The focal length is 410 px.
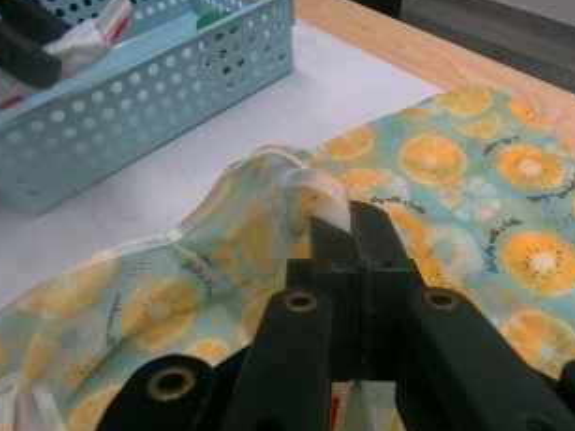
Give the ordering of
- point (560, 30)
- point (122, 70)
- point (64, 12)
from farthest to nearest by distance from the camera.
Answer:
1. point (560, 30)
2. point (64, 12)
3. point (122, 70)

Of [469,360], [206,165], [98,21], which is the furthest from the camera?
[206,165]

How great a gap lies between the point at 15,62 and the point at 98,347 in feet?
0.516

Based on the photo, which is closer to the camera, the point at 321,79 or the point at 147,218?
the point at 147,218

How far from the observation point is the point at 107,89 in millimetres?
296

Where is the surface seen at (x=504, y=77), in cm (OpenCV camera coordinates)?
(21.5, -13.6, 39.0)

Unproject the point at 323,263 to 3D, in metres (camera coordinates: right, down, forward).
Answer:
(0.008, 0.010, 0.087)

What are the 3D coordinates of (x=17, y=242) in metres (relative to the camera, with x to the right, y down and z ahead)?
(-0.202, 0.020, 0.315)

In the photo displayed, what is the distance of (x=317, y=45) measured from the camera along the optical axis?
42.9 cm

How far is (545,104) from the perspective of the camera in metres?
0.359

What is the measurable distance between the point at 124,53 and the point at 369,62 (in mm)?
274

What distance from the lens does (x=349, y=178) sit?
306 millimetres

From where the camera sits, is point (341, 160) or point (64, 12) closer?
point (341, 160)

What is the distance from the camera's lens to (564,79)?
4.247 ft

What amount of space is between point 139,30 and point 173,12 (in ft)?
0.153

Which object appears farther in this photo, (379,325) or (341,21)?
(341,21)

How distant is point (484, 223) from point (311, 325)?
23.6 centimetres

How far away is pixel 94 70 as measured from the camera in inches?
17.67

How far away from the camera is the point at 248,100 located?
0.386m

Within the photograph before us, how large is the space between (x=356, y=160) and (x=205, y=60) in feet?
0.481

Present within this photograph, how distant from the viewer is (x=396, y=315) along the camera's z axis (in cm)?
8.0

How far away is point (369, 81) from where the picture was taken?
0.384 metres
